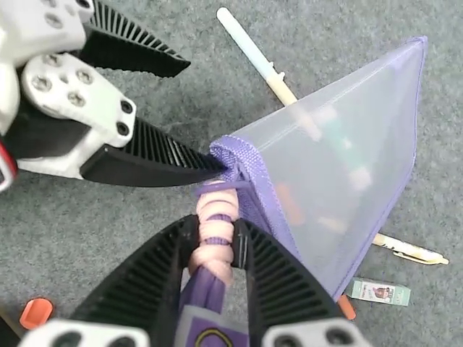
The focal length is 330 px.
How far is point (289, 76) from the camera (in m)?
0.300
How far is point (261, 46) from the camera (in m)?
0.296
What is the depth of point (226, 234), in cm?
12.7
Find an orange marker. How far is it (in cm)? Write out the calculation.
Pixel: (37, 311)
Endpoints: (24, 308), (47, 319)
Size in pixels = sqrt((47 - 24)^2 + (319 - 308)^2) = 25 px
Physical size: about 1.8 cm
Distance = focal length * physical size / size in pixels = 330 * 1.8 / 25 = 23.8 cm
